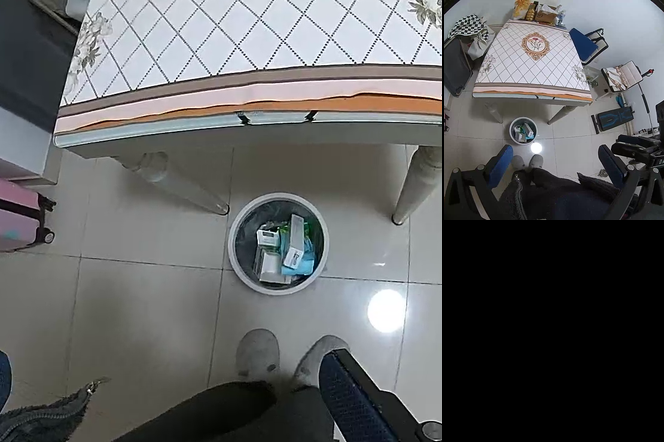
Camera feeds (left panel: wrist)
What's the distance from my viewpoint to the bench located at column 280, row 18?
487 mm

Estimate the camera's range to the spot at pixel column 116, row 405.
1190 mm

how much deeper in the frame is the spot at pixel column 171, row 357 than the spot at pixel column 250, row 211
218 mm

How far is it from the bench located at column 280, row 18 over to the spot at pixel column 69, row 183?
1280 mm

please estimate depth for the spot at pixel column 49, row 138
1503 mm

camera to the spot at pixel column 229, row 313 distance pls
1162 mm

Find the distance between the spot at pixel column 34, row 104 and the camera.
1278 mm

